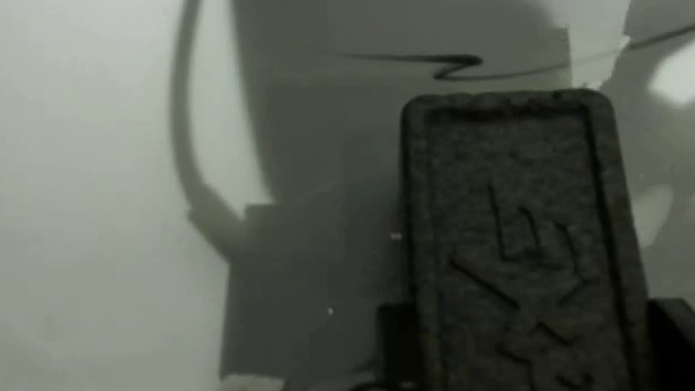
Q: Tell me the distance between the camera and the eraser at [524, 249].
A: Looks like 15.7 centimeters.
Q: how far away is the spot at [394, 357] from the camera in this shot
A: Around 13.6 centimeters.
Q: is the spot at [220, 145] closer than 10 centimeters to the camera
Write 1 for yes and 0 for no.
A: 0
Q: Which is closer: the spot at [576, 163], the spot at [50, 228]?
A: The spot at [576, 163] is nearer.
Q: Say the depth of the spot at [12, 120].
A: The spot at [12, 120] sits about 21.7 centimeters away.
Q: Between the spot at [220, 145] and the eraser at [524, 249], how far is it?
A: Somewhere around 8.5 centimeters.
